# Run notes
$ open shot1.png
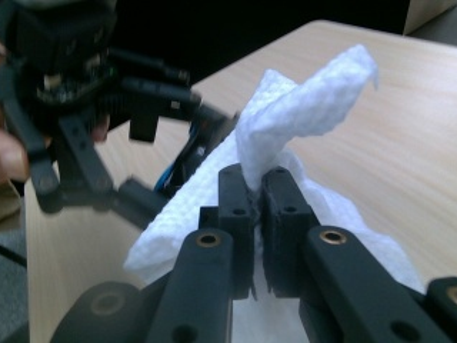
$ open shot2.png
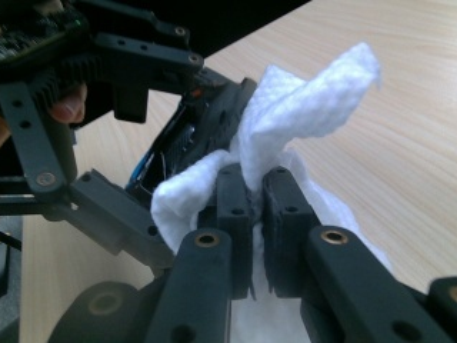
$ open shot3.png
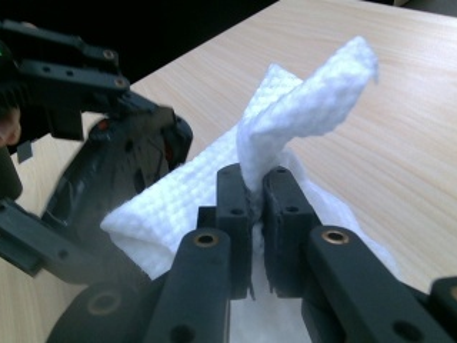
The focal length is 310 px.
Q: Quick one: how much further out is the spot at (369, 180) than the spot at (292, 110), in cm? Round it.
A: 17 centimetres.
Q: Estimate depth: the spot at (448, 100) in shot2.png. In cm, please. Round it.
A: 29 centimetres.
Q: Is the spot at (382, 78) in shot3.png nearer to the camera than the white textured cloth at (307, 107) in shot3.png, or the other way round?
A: The white textured cloth at (307, 107) in shot3.png.
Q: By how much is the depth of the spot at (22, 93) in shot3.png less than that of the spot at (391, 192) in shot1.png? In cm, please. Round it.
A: 15 centimetres.
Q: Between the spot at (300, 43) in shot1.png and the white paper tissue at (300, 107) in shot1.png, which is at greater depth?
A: The spot at (300, 43) in shot1.png.
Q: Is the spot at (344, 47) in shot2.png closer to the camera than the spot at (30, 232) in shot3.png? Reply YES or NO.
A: NO.
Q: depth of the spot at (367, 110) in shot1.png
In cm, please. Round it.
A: 37 centimetres.
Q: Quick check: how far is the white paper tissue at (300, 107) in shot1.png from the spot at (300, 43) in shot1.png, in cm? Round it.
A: 52 centimetres.
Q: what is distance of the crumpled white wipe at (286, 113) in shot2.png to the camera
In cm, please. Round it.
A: 9 centimetres.
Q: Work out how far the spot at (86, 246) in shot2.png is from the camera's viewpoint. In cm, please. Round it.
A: 30 centimetres.
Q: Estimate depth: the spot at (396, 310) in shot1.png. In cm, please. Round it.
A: 5 centimetres.
